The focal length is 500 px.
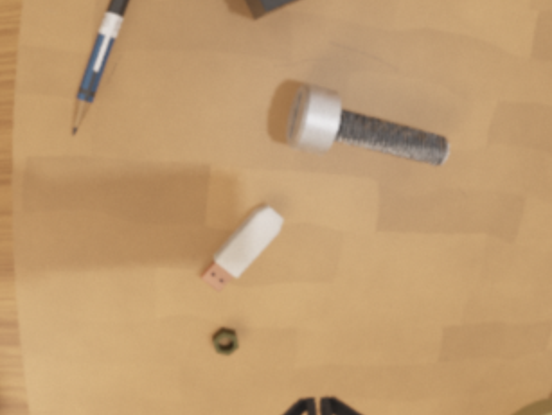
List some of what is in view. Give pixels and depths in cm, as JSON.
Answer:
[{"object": "plug", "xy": [243, 247], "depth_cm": 23.9}, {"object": "nut", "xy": [231, 345], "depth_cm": 25.8}, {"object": "bolt", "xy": [355, 130], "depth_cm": 22.0}]

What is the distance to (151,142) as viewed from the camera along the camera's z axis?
22.7cm

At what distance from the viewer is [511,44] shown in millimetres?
245

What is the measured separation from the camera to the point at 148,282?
0.802ft

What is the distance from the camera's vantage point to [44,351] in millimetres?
244

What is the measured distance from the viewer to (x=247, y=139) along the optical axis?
23.4 cm

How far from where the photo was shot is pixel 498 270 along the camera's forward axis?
282mm

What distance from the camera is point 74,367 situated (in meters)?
0.25
